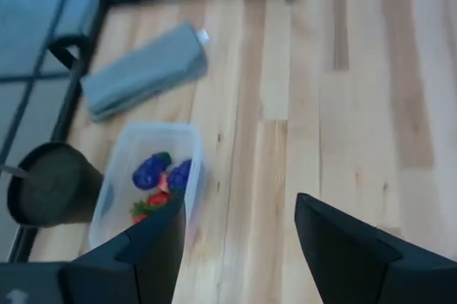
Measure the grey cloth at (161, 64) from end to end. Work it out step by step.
Physical span ≈ 22.9 cm
Endpoints: (87, 99), (202, 45)
Span in the image = sqrt((202 - 87)^2 + (99 - 45)^2) = 127 px
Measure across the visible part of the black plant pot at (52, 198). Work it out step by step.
Physical span ≈ 11.7 cm
Endpoints: (43, 226), (67, 145)
Span in the image = sqrt((67 - 43)^2 + (226 - 145)^2) = 84 px
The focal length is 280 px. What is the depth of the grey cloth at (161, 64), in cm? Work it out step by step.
Depth = focal length * physical span / span in the image = 280 * 22.9 / 127 = 50.5 cm
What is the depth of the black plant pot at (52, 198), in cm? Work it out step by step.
Depth = focal length * physical span / span in the image = 280 * 11.7 / 84 = 39.0 cm
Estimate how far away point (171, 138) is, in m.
0.463
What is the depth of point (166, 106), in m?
0.491
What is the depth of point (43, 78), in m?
1.939
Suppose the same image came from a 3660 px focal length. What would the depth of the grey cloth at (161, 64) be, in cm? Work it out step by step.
Depth = focal length * physical span / span in the image = 3660 * 22.9 / 127 = 660.0 cm
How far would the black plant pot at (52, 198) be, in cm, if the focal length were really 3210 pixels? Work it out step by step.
Depth = focal length * physical span / span in the image = 3210 * 11.7 / 84 = 447.1 cm
